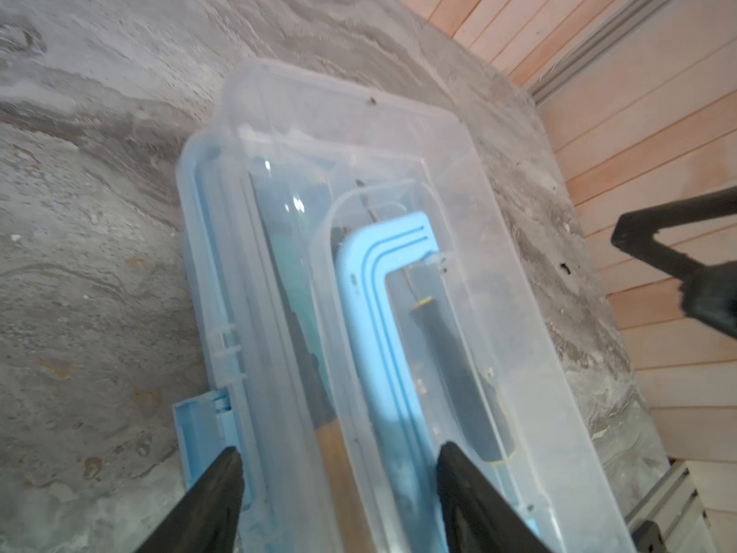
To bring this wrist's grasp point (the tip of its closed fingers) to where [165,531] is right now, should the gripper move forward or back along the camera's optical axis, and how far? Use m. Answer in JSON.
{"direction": "back", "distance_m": 0.033}

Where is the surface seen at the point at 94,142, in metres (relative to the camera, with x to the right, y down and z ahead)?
(-0.170, -0.077, 0.178)

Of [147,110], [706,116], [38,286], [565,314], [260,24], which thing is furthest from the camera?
[706,116]

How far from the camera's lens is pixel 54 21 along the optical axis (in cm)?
18.6

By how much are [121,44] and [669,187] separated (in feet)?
2.705

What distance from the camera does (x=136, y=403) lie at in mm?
152

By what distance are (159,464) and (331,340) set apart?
5.13 inches

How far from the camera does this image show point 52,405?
0.435ft

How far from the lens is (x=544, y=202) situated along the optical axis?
22.94 inches

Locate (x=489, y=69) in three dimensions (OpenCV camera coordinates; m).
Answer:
(0.229, -0.372, 0.633)

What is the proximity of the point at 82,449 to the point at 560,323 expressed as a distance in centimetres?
53.0

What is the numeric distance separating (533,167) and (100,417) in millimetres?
677

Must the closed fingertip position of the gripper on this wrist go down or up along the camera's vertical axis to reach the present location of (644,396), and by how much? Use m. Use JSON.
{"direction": "down", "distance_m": 0.152}

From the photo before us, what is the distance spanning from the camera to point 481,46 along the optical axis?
639mm

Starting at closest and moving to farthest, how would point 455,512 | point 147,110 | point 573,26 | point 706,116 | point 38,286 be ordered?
point 455,512
point 38,286
point 147,110
point 706,116
point 573,26

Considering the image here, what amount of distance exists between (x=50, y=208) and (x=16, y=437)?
0.109m

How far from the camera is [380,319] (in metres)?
0.106

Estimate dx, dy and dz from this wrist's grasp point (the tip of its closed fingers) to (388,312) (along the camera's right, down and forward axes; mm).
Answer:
(16, -41, 17)

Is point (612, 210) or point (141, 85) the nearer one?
point (141, 85)

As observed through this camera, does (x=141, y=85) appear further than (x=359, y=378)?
Yes

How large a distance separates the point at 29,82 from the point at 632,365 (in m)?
0.819

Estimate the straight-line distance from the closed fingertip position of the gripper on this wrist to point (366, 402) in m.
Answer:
0.019

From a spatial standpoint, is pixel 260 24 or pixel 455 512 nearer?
pixel 455 512

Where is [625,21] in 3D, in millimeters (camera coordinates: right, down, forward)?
(479, -448, 648)

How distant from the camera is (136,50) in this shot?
0.213 m

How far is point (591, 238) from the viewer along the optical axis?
0.697 m

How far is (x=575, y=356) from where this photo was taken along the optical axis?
0.465m
